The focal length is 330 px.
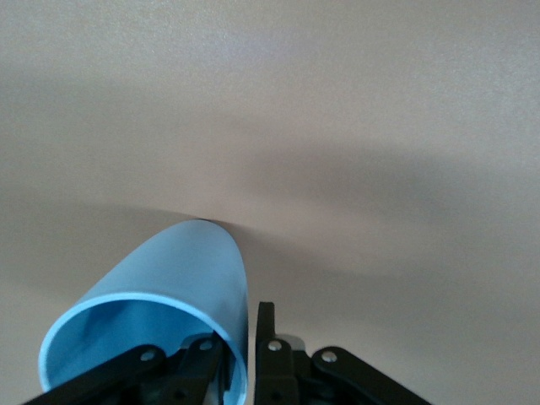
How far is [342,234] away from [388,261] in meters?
0.039

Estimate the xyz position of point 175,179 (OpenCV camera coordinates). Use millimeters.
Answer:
(-60, -15, 204)

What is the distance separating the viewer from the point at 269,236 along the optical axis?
21.6 centimetres

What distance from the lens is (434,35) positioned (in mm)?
176

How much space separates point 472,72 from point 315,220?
0.405 ft

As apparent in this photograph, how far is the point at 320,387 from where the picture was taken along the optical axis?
0.346 ft

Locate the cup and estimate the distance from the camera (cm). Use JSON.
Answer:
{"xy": [174, 273], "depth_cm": 13.2}

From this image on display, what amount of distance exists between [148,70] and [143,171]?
0.060 metres

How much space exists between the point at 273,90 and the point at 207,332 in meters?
0.148

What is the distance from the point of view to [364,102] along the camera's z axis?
0.617 feet

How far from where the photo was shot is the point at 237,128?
19.4 cm

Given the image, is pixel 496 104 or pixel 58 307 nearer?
pixel 496 104

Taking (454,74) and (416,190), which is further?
(416,190)

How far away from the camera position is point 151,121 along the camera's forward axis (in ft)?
0.633

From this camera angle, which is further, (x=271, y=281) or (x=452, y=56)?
(x=271, y=281)

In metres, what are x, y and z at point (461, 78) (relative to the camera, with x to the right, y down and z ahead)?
(0.108, -0.071, 0.183)

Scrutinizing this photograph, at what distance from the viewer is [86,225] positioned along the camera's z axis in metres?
0.215

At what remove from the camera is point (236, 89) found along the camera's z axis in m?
0.187
